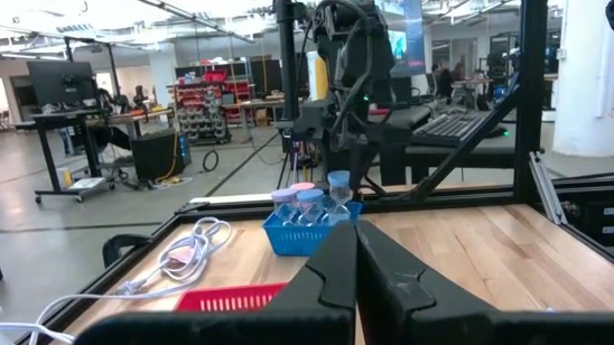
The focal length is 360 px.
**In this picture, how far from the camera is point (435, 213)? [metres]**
0.7 metres or so.

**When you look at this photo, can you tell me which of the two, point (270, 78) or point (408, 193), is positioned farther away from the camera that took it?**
My answer is point (270, 78).

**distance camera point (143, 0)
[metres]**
That's 4.6 metres.

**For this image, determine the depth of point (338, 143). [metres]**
Around 0.5 metres.

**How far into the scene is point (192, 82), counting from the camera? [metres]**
Approximately 5.1 metres.

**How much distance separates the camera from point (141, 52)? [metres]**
About 5.0 metres.

